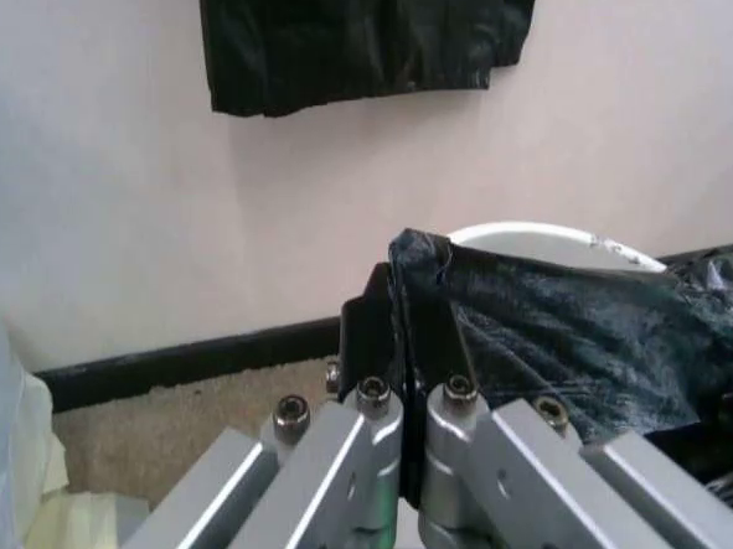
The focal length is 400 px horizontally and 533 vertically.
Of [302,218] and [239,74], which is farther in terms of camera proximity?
[302,218]

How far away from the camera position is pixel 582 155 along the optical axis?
1.972ft

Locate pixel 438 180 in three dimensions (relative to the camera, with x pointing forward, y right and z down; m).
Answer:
(0.544, 0.097, -0.095)

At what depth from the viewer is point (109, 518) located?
1.268ft

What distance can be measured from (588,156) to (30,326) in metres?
0.765

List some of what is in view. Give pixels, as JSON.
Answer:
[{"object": "film", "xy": [556, 346]}]

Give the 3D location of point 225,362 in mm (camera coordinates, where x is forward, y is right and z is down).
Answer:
(559, -199, 93)

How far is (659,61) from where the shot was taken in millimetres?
567

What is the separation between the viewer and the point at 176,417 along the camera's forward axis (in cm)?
51.9

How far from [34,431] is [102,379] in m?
0.137

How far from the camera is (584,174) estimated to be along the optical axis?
61.9cm

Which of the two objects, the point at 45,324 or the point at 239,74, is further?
the point at 45,324

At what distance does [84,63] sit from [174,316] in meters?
0.239

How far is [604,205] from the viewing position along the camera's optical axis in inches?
26.06

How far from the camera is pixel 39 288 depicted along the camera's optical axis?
17.47 inches

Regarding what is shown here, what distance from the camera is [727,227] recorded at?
79.2 centimetres

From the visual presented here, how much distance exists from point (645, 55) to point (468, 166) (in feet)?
0.874

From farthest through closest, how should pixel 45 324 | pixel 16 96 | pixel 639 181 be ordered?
pixel 639 181 > pixel 45 324 > pixel 16 96
